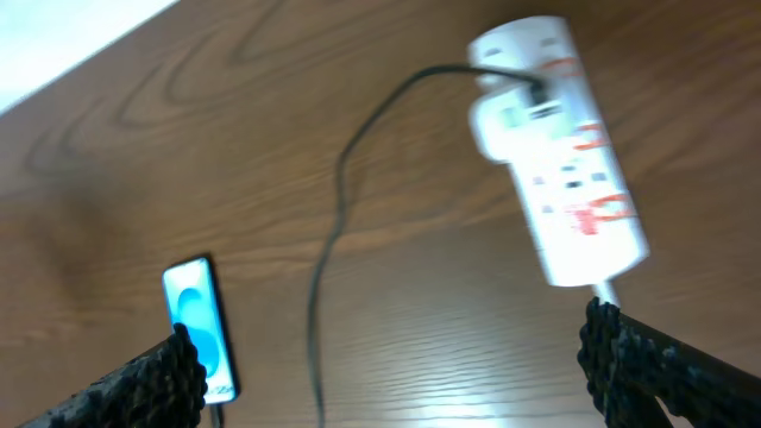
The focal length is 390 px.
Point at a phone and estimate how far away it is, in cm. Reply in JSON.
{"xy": [192, 291], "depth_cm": 43.2}
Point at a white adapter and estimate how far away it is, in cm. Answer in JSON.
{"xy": [545, 137], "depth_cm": 26.1}
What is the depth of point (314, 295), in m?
0.385
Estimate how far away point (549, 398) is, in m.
0.305
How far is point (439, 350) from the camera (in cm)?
33.8
